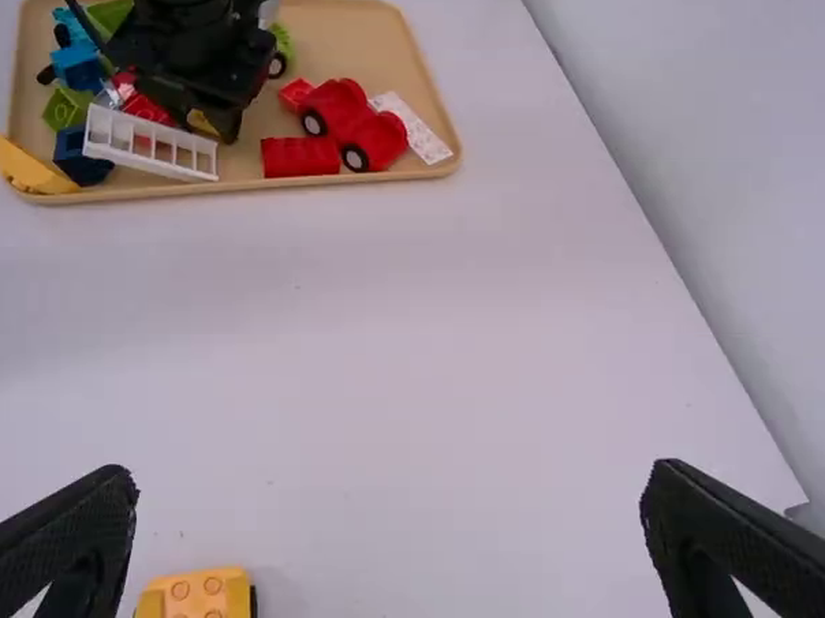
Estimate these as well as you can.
Q1. Should a rope on the red block near 288,157 be pulled rightwards to centre it in the frame?
A1. Yes

Q2. If the robot turns its camera a little to the right, does the yellow block near 19,167 move toward the middle of the view?
A2. No

Q3. Reading across the image the way English is read, which one comes later, the red block near 288,157 or the yellow block near 19,167?
A3. The red block

